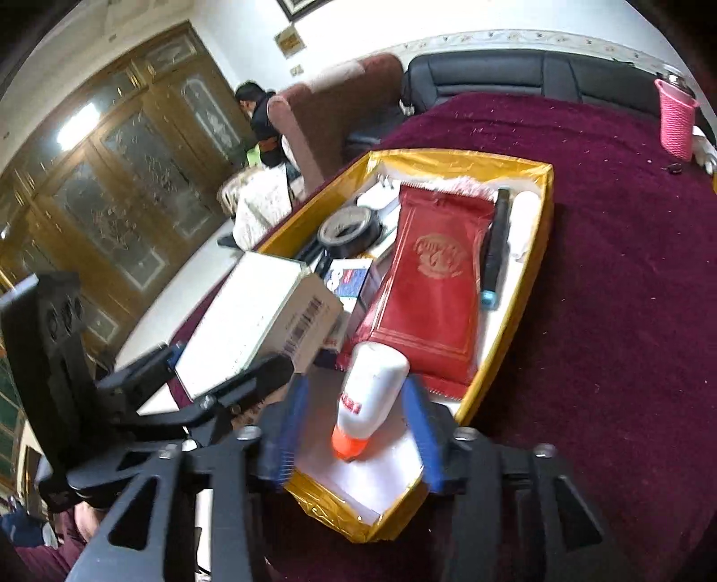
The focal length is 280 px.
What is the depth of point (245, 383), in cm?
10.8
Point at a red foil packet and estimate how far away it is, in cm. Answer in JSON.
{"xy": [424, 310], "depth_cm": 14.7}
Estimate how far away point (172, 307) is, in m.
2.12
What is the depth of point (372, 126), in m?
1.23
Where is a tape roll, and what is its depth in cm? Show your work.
Position in the image: (352, 229)
Edges: (326, 249), (375, 212)
Size in the image = √((375 - 326)² + (249 - 212)²) = 61 px
Physical size ≈ 5.3 cm
Distance = focal length × physical size / size in the image = 280 × 5.3 / 61 = 24.3 cm
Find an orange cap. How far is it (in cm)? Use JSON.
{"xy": [347, 447], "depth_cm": 13.1}
